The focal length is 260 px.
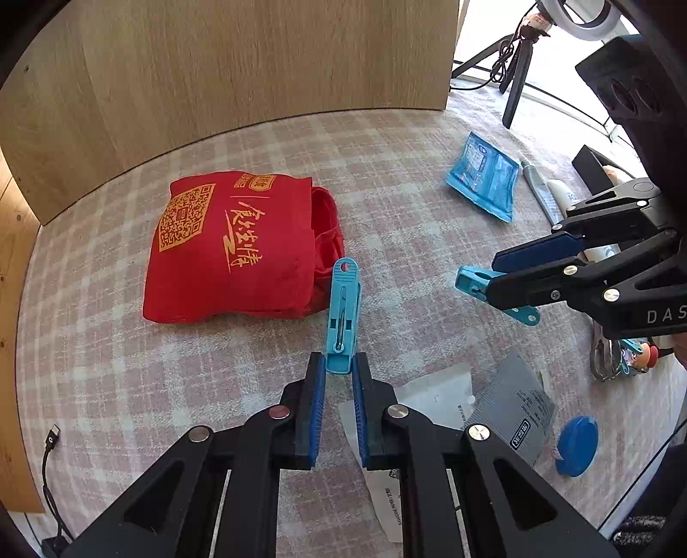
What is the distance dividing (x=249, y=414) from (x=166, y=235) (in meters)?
0.107

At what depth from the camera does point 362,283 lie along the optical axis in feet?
0.518

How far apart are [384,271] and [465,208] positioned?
95 mm

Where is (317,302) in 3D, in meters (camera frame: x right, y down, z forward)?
(-0.011, 0.006, 0.132)

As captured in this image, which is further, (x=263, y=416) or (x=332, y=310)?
(x=332, y=310)

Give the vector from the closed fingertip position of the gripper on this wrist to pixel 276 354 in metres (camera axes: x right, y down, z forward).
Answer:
(-0.035, 0.000, 0.009)

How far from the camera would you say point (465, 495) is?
0.050m

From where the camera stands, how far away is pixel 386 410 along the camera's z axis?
0.077 meters

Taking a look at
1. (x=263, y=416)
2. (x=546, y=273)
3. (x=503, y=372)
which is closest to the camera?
(x=263, y=416)

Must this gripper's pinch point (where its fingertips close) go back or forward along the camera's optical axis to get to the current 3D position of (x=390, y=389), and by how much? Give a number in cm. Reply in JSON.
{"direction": "back", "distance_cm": 3.7}

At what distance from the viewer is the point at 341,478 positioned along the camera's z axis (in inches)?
4.52

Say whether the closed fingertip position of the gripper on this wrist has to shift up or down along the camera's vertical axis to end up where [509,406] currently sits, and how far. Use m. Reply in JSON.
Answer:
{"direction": "down", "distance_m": 0.031}

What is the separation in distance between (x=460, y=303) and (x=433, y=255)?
0.122 feet

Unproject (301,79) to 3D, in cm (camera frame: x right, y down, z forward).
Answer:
(-3.7, -20.2, 19.0)

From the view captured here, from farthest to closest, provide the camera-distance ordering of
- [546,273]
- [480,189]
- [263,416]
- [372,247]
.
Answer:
[480,189] > [372,247] > [546,273] > [263,416]

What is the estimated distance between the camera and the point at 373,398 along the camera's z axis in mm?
88

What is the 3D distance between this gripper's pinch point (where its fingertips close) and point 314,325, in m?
0.026

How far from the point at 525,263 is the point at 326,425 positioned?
0.144m

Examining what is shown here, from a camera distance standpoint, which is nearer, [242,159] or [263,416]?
[263,416]

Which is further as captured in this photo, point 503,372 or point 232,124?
point 232,124

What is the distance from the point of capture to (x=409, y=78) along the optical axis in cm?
20.9

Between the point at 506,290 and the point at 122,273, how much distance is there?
0.255 meters

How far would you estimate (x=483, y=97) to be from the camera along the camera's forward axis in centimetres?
29.3

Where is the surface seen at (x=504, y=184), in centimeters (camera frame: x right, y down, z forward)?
(15.8, -10.2, 20.1)

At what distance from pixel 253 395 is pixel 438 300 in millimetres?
122

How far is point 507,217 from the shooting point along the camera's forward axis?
181 mm

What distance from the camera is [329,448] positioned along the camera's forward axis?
0.398 feet
